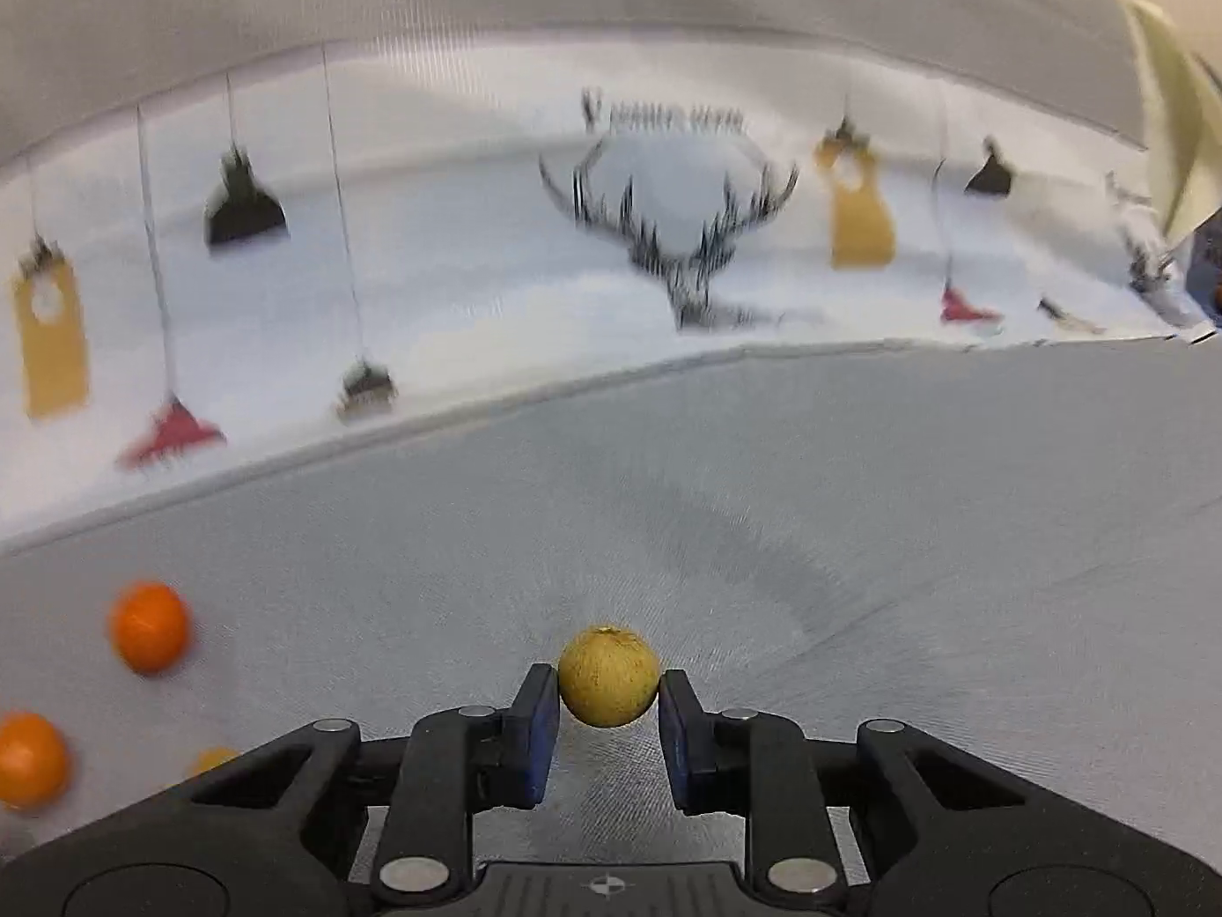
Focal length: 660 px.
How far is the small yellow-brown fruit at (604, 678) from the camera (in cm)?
14.0
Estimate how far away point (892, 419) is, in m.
0.333
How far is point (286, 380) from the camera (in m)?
0.376
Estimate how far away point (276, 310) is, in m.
0.376
